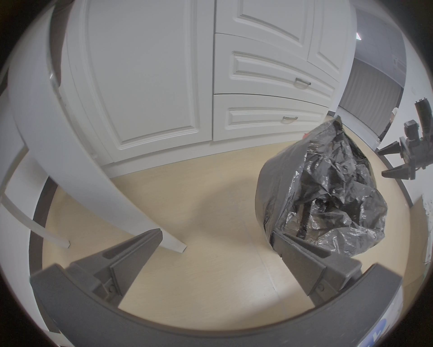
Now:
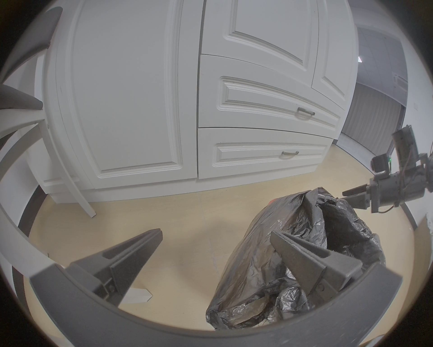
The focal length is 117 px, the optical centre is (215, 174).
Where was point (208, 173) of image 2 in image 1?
[221, 135]
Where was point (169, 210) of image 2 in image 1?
[189, 172]
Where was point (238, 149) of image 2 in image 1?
[246, 113]
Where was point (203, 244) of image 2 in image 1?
[223, 195]
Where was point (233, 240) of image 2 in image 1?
[249, 191]
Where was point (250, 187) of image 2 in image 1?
[256, 149]
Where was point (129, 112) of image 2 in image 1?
[152, 82]
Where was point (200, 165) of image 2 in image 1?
[215, 128]
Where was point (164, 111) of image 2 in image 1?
[185, 80]
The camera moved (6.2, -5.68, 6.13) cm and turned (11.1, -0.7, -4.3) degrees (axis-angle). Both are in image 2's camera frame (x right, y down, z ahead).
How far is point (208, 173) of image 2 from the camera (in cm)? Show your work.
Same point in image 1: (221, 135)
Lens distortion: small
With the camera's turn undone = (221, 135) rotated by (-11.1, 0.7, 4.3) degrees = (224, 159)
Shift in x = 224 − 208 = 16 px
Pixels from centre = 224 − 215 = 9 px
Depth = (focal length × move right − pixels from centre × move ahead) ÷ shift = (117 × 6.2 − 9 × 6.13) ÷ 16 = (725.4 − 55.17) ÷ 16 = 670.23 ÷ 16 = 41.9 cm
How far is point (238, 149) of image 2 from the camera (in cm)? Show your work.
Same point in image 1: (246, 113)
Lens distortion: too large to triangulate
Depth ≈ 38.5 cm
